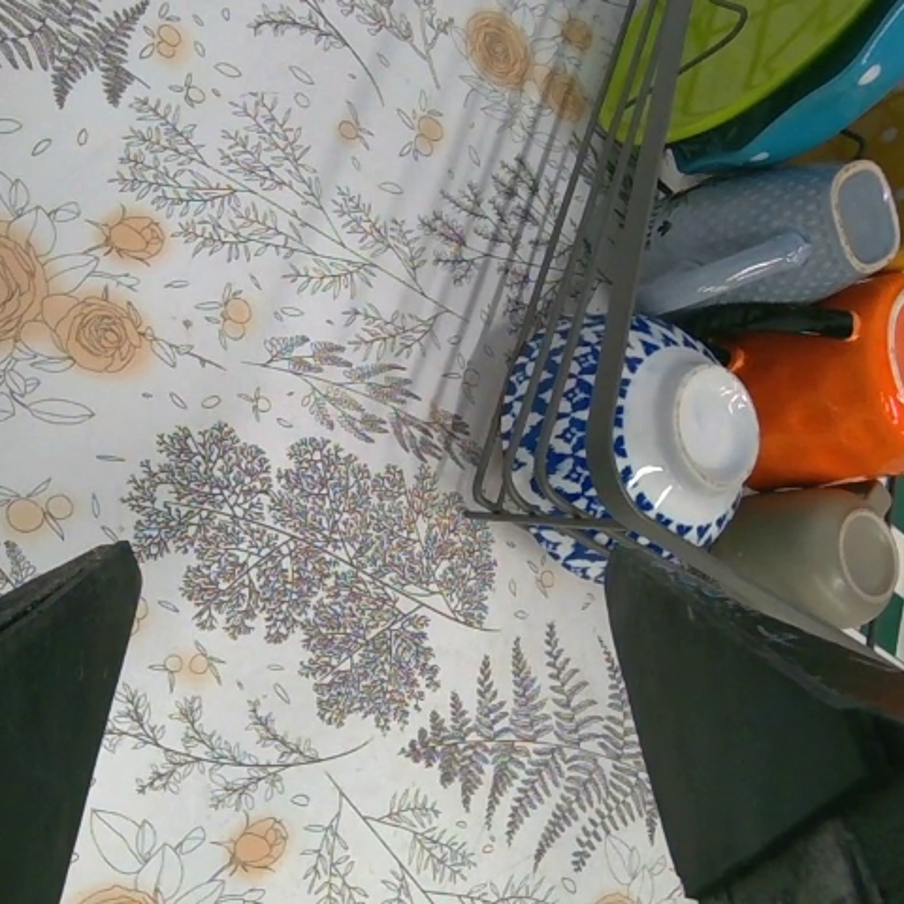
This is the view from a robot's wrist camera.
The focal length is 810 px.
(1) How far must the end effector move forward until its tips are level with the lime green plate @ <752, 70>?
Solution: roughly 9.2 inches
(2) How far to the side of the end effector does the lime green plate @ <752, 70> lie?
Solution: 5.8 inches to the right
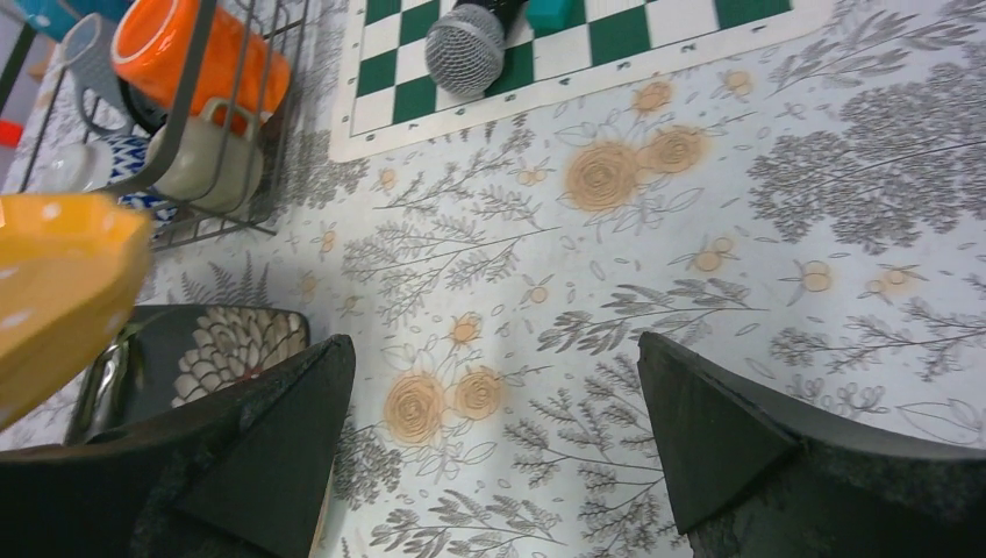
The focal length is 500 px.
(3) How far must the end effector move forward until its tips are level with the orange white-dotted plate @ <73, 238>?
Solution: roughly 2.9 inches
(4) How far to the side of the end effector does the orange white-dotted plate @ <73, 238> lie?
Solution: 7.3 inches to the left
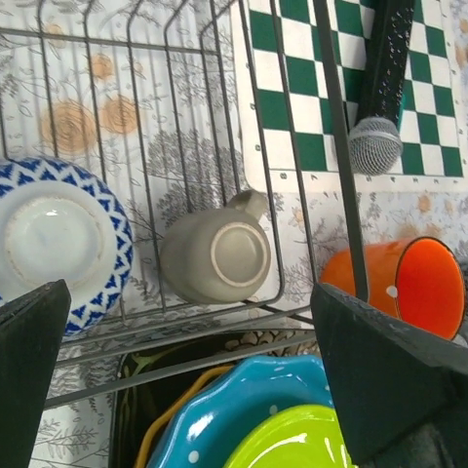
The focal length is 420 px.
(5) How far must the end effector move forward until its tips are level with the blue-and-white patterned bowl @ <30, 224>?
Solution: roughly 2.1 inches
(6) How far to the side of the end effector does the blue-and-white patterned bowl @ <30, 224> lie?
Solution: 3.0 inches to the left
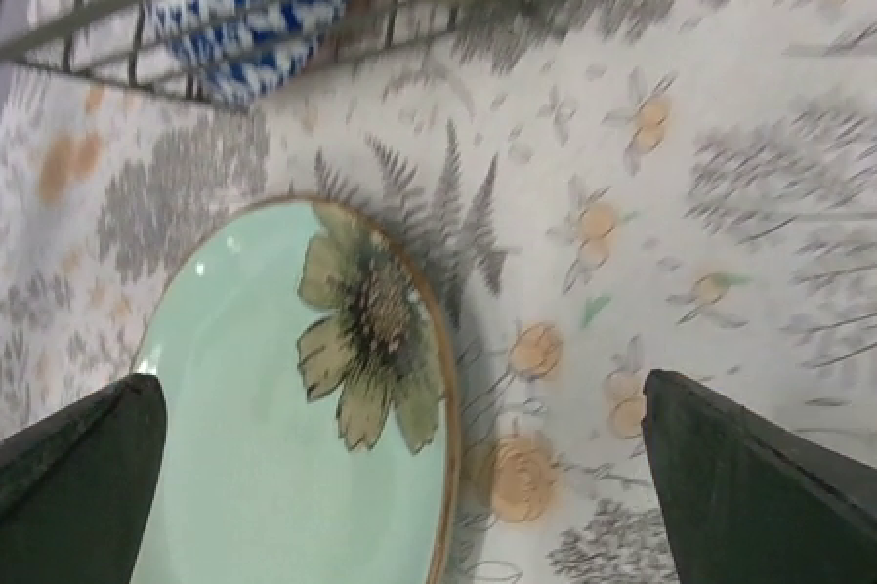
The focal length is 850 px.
(7) How far must the end effector move forward until its tips are level with the plate @ <297, 340>?
Solution: roughly 4.6 inches
(8) How far to the side of the end effector does the plate @ <297, 340> lie?
Solution: 1.7 inches to the left
